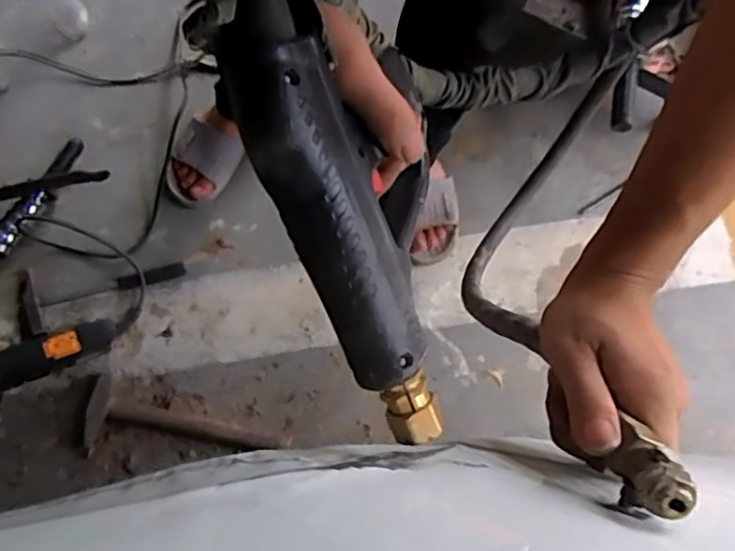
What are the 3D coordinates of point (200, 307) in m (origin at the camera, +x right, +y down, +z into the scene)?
(-0.280, 0.055, 0.993)

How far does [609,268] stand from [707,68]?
0.112 meters

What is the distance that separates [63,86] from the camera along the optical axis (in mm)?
1088

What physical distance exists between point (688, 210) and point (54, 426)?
89.7 cm

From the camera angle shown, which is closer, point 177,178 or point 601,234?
point 601,234

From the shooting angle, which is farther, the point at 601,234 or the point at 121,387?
the point at 121,387

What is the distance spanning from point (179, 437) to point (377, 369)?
2.384 feet

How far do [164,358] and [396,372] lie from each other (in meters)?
0.742

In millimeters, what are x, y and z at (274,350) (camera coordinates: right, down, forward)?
(-157, 125, 990)

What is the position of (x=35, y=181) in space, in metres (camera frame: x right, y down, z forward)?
(-0.563, -0.157, 0.994)

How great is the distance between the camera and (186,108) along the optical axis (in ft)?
3.444

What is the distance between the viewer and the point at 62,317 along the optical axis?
0.944m

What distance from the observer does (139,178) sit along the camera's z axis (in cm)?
105.5

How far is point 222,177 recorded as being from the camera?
3.461 feet

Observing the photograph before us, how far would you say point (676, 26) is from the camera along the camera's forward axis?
803 mm

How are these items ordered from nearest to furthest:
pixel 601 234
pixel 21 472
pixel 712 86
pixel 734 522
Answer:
1. pixel 734 522
2. pixel 712 86
3. pixel 601 234
4. pixel 21 472

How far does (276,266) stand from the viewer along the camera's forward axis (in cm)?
106.3

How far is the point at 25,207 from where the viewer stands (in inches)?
38.61

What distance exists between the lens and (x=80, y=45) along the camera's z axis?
1.118 meters

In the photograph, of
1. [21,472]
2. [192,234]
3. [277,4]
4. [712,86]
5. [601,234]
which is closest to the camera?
[277,4]

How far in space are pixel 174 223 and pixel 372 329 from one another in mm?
829

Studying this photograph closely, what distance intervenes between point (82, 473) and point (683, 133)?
863 millimetres

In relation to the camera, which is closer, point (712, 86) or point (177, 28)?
point (712, 86)
